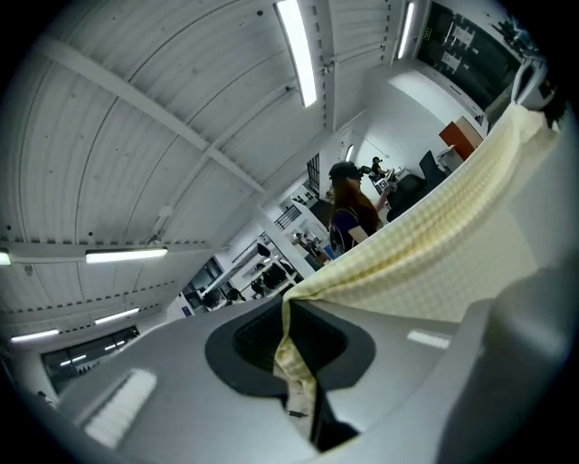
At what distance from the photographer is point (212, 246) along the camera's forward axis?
10.365ft

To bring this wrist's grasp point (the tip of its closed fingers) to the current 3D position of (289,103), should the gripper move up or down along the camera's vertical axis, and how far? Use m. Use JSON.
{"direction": "up", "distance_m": 1.877}

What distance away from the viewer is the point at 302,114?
191.8 centimetres

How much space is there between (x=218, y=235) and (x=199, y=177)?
173.5 cm

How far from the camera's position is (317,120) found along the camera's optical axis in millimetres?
2243

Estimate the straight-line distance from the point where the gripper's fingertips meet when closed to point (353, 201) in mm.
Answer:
891

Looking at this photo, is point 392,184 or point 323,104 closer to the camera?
point 392,184

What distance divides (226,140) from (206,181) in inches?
27.29

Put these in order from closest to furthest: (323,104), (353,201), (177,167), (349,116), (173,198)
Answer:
(353,201) < (177,167) < (173,198) < (323,104) < (349,116)

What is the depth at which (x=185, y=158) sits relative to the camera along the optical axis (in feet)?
4.305

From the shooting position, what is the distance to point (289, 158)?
2.763 m

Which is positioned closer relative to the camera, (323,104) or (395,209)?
(395,209)

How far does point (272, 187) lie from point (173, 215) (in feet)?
6.442

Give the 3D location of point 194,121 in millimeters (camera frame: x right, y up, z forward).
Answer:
(-941, 1114, 1053)

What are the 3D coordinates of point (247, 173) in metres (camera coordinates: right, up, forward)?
(-0.663, 0.990, 2.322)

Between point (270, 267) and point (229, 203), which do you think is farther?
point (229, 203)

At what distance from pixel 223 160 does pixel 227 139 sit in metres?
0.305

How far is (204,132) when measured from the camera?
4.050 ft

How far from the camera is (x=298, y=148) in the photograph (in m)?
2.677

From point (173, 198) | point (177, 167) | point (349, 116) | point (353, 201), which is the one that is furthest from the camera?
point (349, 116)

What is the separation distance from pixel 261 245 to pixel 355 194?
1.711 m

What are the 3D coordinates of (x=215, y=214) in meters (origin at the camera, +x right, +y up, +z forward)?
(-1.405, 0.288, 2.626)

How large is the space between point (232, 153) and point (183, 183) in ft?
2.672

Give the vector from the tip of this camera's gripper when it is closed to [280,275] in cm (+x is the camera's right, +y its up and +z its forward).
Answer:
(-6.3, -72.8, 205.4)

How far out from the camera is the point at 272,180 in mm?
2865

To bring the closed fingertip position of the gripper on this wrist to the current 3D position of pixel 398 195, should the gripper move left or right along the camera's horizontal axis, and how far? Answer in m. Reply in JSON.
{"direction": "right", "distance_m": 0.908}

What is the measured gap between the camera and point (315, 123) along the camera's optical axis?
230.2 centimetres
